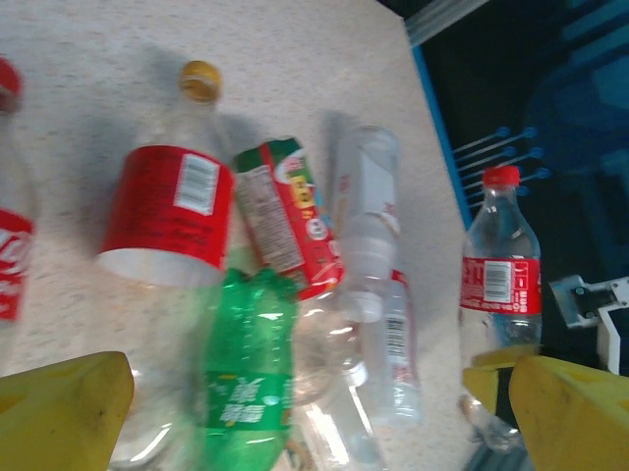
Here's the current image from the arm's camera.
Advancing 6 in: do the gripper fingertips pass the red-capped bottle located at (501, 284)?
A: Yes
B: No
B

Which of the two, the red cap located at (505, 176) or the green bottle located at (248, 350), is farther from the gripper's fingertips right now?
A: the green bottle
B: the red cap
B

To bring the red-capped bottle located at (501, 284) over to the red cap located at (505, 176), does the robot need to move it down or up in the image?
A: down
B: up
B

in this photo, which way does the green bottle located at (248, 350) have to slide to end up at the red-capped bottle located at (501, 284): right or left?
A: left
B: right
B

